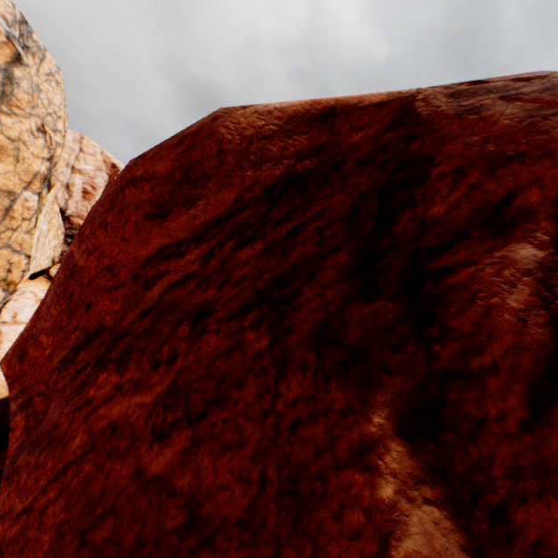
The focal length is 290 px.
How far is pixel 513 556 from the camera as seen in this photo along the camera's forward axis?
1.14m

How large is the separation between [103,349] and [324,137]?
2945 mm

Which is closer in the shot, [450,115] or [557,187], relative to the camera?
[557,187]

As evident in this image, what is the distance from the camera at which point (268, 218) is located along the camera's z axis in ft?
8.23

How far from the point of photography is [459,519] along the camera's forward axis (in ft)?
3.93

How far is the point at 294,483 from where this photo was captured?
1428mm

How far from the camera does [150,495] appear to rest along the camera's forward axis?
68.7 inches

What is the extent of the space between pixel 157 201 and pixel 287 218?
131cm

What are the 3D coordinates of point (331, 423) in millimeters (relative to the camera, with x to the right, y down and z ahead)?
(270, 738, 1470)

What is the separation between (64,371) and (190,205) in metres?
2.24

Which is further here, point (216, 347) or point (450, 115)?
point (450, 115)

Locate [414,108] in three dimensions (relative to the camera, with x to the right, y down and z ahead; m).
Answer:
(1.21, -1.53, 2.59)

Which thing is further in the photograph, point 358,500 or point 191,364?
point 191,364

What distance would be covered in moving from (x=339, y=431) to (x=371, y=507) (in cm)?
31

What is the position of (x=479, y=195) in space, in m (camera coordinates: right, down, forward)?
(1.29, -0.54, 1.85)

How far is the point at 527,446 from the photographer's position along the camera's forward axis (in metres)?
1.25

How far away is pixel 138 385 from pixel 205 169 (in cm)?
199

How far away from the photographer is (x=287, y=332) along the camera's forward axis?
183 centimetres

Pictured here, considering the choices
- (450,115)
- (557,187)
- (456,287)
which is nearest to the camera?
(456,287)

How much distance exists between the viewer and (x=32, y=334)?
13.6 ft

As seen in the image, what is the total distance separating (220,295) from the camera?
2.21m

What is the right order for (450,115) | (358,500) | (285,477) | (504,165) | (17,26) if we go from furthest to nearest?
(17,26) → (450,115) → (504,165) → (285,477) → (358,500)

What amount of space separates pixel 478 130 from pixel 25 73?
23496 mm
